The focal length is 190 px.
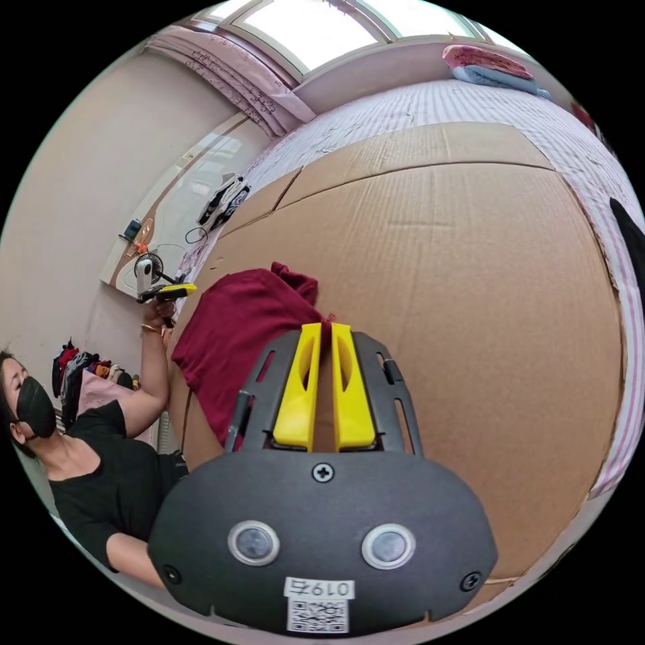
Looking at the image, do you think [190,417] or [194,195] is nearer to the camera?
[190,417]

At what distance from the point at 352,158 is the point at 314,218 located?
33.0 centimetres

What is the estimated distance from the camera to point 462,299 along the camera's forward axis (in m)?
0.203

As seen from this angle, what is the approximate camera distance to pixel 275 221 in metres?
0.638

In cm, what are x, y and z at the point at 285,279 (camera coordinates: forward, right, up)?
(39.6, -7.9, 10.5)

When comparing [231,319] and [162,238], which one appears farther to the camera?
[162,238]

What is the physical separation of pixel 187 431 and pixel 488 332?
88.7cm

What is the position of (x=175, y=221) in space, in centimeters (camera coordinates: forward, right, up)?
(144.8, -157.0, 113.4)

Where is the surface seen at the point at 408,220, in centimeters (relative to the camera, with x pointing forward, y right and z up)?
(29.4, 16.0, 19.9)

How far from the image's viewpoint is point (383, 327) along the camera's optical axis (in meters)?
0.259

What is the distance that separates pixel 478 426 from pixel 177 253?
234.2 cm

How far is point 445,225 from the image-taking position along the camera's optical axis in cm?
24.6

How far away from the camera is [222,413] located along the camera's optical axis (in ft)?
1.222

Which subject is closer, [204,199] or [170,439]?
[170,439]

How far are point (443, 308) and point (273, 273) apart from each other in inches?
14.09

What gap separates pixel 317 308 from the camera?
0.344 metres

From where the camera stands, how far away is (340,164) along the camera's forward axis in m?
0.546

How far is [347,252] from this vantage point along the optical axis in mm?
354

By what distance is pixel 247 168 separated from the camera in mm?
1894

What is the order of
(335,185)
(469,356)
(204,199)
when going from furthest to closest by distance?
(204,199), (335,185), (469,356)

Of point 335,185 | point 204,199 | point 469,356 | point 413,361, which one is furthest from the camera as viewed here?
point 204,199

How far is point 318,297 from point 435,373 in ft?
0.781

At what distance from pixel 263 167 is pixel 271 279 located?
6.483 feet
